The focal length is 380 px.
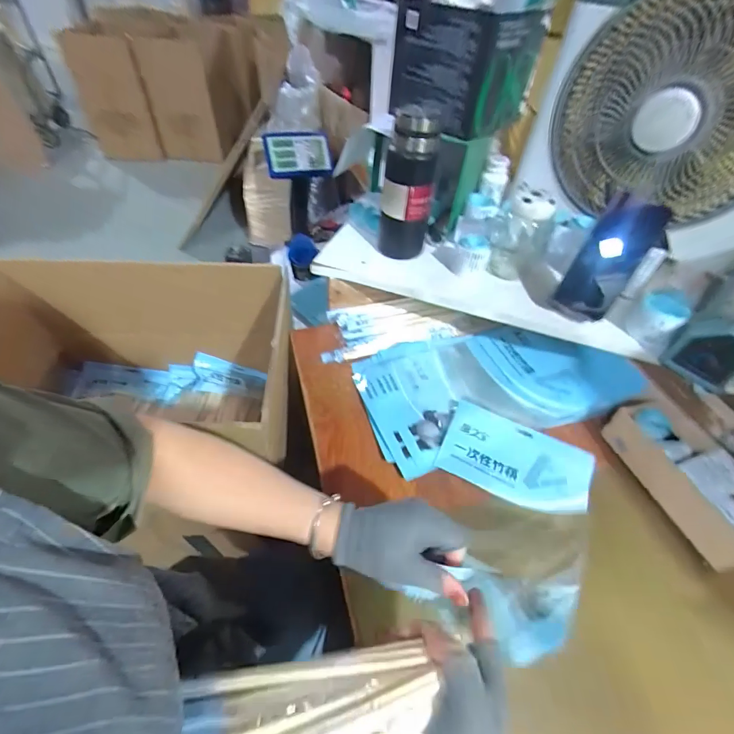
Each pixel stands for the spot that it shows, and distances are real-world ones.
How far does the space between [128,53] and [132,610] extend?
2641mm

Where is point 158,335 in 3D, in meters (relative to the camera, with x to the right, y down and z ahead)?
(-0.447, -0.067, 0.825)

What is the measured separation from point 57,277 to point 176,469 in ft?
1.947

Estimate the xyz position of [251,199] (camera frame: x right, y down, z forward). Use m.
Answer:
(-0.499, -0.724, 1.654)

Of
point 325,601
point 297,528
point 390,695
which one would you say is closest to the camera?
point 390,695

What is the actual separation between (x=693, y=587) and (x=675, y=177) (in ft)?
1.944

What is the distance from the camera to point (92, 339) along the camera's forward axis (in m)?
0.797

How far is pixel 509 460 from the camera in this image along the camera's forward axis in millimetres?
530

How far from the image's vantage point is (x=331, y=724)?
0.775 feet

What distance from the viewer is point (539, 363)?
25.41 inches

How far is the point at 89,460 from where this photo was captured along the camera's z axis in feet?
0.876

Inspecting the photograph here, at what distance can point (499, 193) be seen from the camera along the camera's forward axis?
0.741 meters

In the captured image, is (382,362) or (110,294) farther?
(110,294)

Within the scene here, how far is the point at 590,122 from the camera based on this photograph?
644 millimetres

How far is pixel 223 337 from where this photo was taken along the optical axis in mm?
842

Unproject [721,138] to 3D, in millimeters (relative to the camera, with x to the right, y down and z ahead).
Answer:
(513, -331, 556)

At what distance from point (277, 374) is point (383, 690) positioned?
1.819 feet

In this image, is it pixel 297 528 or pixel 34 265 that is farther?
pixel 34 265

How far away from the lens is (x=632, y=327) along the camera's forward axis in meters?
0.546

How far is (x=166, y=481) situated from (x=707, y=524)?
2.021ft

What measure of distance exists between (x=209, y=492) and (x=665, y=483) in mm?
561

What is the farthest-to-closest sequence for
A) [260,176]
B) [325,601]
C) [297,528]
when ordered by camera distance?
[260,176], [325,601], [297,528]

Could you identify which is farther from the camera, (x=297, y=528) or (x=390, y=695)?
(x=297, y=528)
